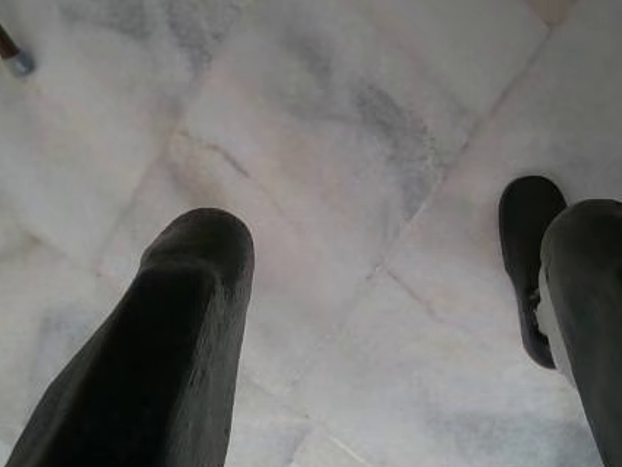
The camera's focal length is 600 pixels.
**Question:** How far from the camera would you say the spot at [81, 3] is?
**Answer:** Approximately 661 mm.

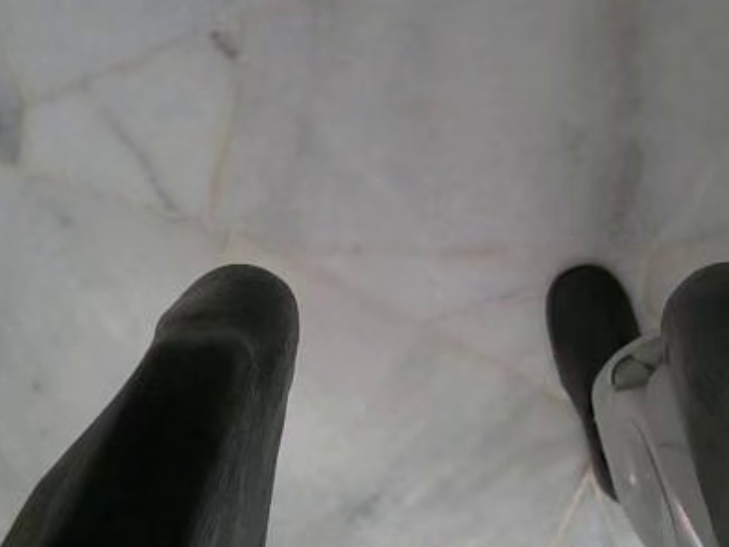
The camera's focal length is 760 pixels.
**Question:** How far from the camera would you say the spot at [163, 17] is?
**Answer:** Approximately 662 mm.

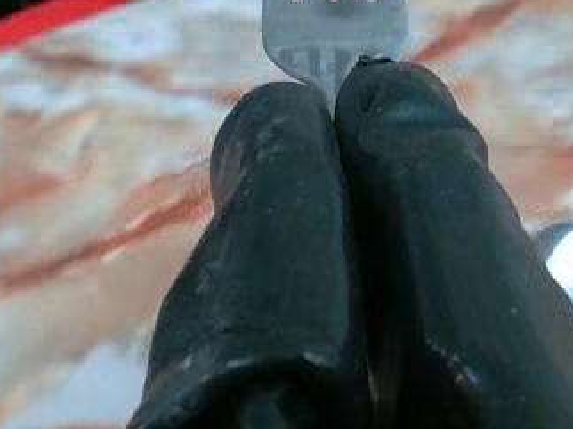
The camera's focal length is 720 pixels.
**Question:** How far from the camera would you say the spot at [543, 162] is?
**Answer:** Approximately 258 mm.

